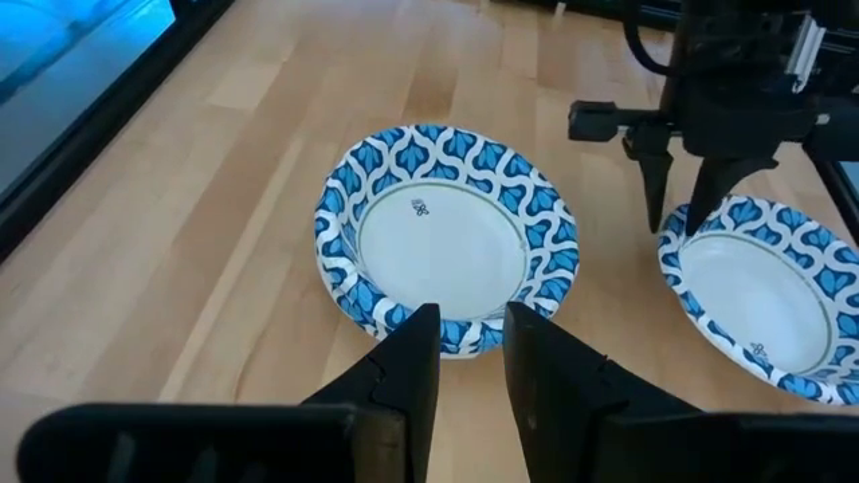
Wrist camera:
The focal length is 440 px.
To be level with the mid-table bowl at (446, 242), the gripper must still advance 23.5 centimeters.
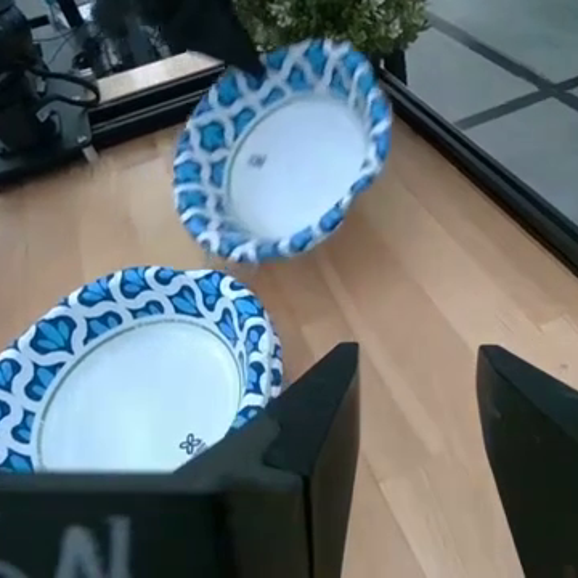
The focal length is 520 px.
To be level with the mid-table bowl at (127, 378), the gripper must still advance 20.7 centimeters.
